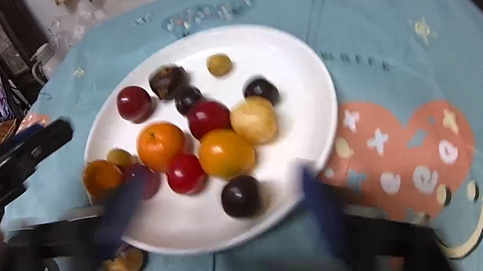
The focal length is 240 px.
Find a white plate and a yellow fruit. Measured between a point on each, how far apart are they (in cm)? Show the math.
White plate: pixel (169, 222), depth ≈ 17.6 cm
Yellow fruit: pixel (252, 118), depth ≈ 18.0 cm
Gap across the image ≈ 10.9 cm
Depth gap = 18.0 − 17.6 = 0.4 cm
Distance = √(gap across the image² + depth gap²) = √(10.9² + 0.4²) = 10.9 cm
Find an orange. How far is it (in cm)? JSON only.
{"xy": [159, 141], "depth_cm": 19.3}
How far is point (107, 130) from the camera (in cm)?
25.9
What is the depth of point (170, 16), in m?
0.432
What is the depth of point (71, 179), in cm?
25.5
